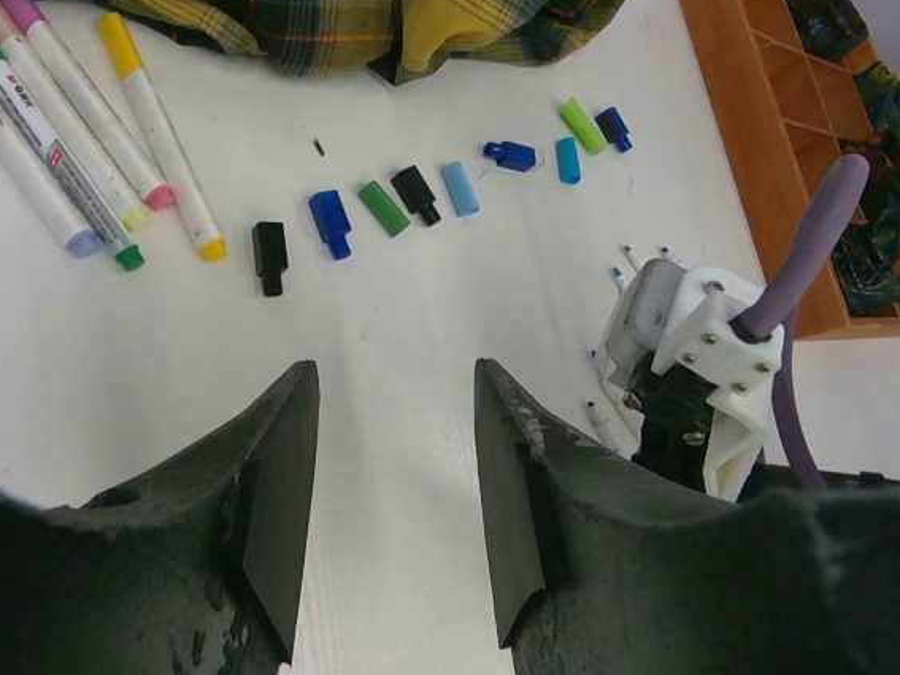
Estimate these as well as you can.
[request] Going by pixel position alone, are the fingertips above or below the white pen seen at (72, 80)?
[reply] Below
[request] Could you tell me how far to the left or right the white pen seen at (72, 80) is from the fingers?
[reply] Left 13.8 centimetres
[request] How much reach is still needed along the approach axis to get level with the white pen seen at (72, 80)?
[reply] Roughly 15.7 centimetres
